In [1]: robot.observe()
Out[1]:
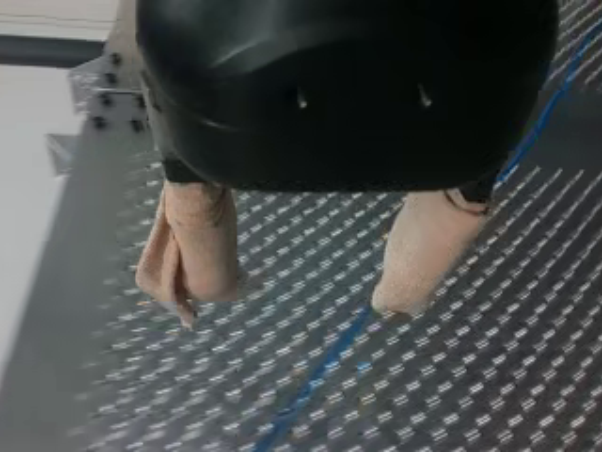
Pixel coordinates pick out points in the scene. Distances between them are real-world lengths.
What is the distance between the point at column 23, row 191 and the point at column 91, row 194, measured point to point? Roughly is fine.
approximately 0.06 m

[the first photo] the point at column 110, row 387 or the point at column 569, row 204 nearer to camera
the point at column 110, row 387

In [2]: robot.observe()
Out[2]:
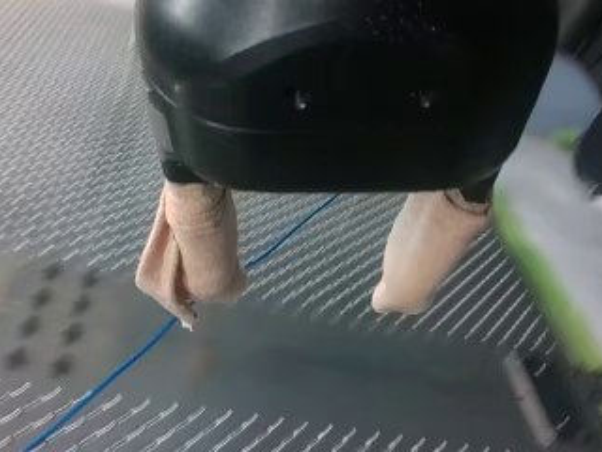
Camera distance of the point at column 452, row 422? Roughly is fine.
approximately 0.49 m

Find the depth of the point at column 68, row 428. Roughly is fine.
approximately 0.37 m

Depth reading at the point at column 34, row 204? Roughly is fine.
approximately 0.53 m

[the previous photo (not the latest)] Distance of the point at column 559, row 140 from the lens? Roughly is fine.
approximately 0.54 m

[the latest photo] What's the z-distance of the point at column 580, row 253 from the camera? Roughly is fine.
approximately 0.84 m

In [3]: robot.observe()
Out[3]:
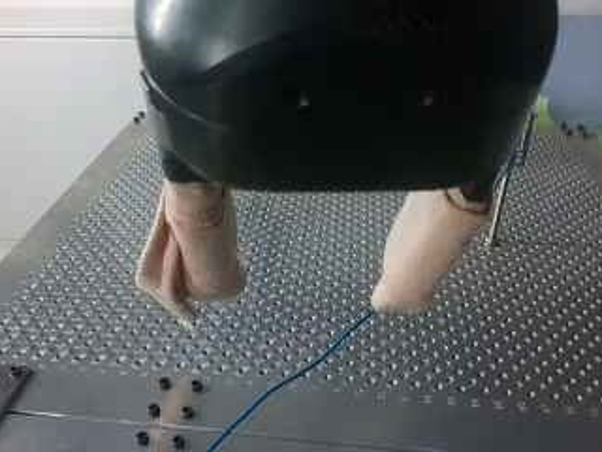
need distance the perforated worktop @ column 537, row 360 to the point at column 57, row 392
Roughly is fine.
approximately 0.45 m

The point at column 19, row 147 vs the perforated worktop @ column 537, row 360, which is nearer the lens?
the perforated worktop @ column 537, row 360

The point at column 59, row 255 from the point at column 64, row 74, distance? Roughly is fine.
approximately 1.01 m

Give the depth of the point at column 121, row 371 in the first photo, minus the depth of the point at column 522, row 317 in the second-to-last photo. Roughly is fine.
-0.32 m

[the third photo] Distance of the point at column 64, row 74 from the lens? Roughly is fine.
approximately 1.54 m

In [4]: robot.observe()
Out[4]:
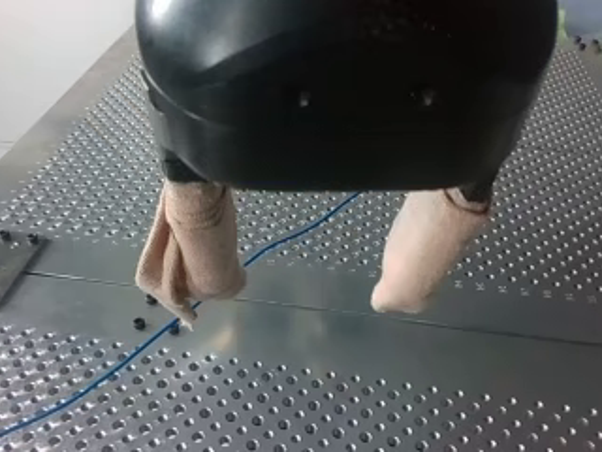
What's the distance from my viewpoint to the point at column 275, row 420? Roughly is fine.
approximately 0.43 m

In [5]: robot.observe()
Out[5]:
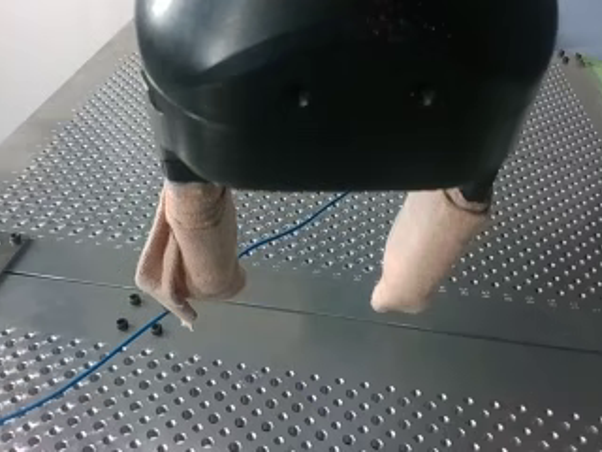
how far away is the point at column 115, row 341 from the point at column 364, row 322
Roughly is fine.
approximately 0.22 m

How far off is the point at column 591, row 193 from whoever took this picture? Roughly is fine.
approximately 0.70 m

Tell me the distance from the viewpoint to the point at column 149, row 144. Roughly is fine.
approximately 0.74 m

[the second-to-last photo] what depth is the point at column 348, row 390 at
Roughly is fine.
approximately 0.45 m

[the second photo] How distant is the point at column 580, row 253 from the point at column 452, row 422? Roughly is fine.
approximately 0.46 m

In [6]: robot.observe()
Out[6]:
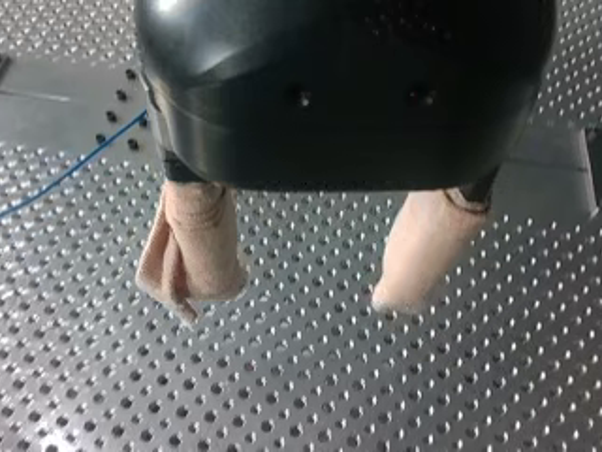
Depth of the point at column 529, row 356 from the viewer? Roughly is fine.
approximately 0.44 m

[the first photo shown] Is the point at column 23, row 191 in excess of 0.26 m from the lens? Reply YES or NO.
YES

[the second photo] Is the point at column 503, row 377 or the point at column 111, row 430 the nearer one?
the point at column 111, row 430

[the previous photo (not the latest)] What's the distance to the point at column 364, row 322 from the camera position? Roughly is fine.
approximately 0.51 m

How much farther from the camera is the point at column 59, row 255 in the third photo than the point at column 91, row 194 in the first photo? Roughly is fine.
0.28 m

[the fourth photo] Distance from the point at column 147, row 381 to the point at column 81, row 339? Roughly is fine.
approximately 0.08 m

